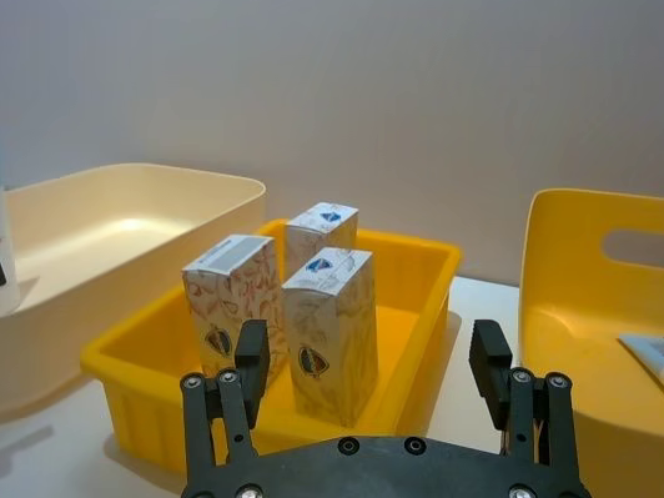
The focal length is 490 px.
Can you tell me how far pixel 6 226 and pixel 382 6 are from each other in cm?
39.1

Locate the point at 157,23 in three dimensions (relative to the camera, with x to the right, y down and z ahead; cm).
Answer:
(-19.8, -25.7, 55.2)

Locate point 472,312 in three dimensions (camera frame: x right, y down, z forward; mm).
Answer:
(131, 59, 457)

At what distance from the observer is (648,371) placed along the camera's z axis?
0.372 metres

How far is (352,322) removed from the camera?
11.58 inches

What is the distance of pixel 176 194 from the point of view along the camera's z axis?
0.618 meters

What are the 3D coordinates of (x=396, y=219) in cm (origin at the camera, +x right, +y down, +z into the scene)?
(6.9, -3.2, 52.6)

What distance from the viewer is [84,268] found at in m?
0.533

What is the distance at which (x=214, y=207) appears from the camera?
0.597m

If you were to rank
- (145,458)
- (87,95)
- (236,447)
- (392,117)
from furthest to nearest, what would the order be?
(87,95), (392,117), (145,458), (236,447)

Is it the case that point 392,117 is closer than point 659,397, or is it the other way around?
point 659,397

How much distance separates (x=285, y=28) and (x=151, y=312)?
0.326 m

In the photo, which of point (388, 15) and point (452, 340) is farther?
point (388, 15)

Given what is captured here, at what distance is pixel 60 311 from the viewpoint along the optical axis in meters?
0.325

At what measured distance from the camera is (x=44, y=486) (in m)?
0.281

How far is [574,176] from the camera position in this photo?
1.438 feet

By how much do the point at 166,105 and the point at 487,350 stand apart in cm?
54.3

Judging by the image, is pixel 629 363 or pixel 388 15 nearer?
pixel 629 363

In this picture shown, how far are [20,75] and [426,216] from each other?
1.939 ft

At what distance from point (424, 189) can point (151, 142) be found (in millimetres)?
355

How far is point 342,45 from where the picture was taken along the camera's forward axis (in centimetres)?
47.6

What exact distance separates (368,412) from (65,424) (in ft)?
0.649

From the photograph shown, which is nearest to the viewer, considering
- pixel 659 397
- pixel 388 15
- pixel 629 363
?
pixel 659 397
